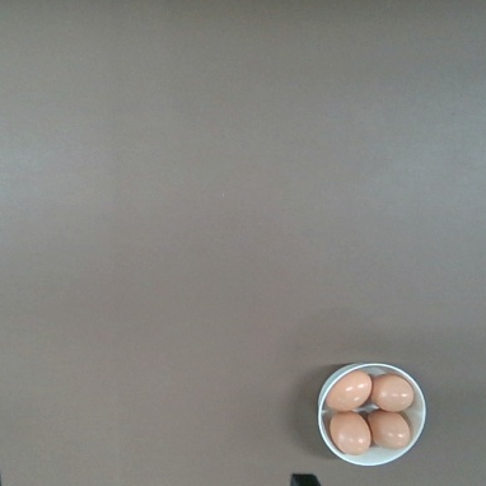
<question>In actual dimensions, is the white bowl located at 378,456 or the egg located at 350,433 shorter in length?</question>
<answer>egg</answer>
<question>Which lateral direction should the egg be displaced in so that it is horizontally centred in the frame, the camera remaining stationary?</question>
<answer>left</answer>
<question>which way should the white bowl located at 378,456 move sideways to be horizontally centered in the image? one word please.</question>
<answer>left</answer>
